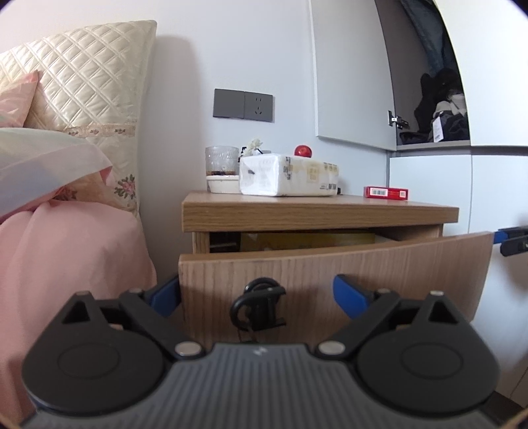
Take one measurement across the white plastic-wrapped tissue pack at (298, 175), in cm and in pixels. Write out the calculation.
True size ~ 15.6 cm
Edge pixels: (239, 175), (338, 175)
Size in pixels = 338 - 239 = 99 px
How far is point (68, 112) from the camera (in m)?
0.364
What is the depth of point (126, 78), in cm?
41.5
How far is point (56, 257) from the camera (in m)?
0.141
